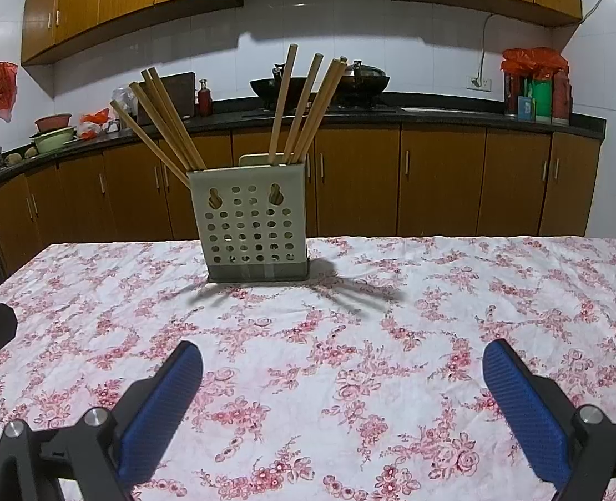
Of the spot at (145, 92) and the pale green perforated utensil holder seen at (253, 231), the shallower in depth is the spot at (145, 92).
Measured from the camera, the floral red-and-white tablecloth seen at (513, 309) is 32.3cm away.
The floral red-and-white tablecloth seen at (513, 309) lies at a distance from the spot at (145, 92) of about 45.4cm.
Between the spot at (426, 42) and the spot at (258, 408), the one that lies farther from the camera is the spot at (426, 42).
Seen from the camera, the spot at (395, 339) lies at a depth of 30.1cm.
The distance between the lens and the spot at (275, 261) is 40.3cm.
